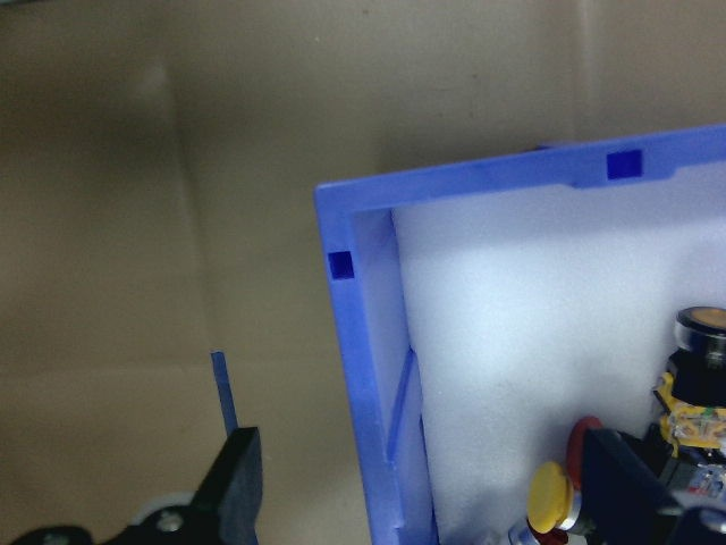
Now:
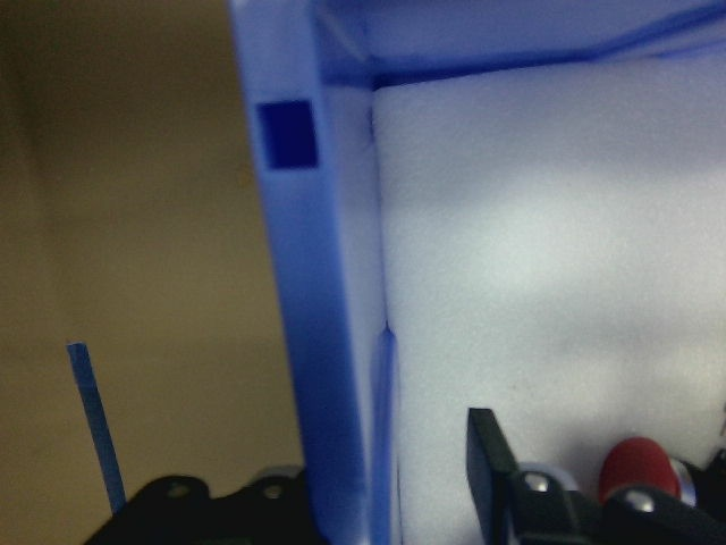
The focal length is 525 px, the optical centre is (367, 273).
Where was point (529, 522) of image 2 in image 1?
on the gripper
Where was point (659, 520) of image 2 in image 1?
on the gripper
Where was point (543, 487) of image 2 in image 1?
on the gripper
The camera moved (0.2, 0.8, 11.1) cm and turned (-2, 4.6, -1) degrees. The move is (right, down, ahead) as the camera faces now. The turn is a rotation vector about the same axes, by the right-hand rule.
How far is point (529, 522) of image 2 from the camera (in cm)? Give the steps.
Same point in image 1: it moves with the camera, so can't triangulate
Depth by eye ~ 9.9 cm
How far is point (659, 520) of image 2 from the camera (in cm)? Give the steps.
Same point in image 1: it moves with the camera, so can't triangulate
Depth by eye ~ 9.8 cm
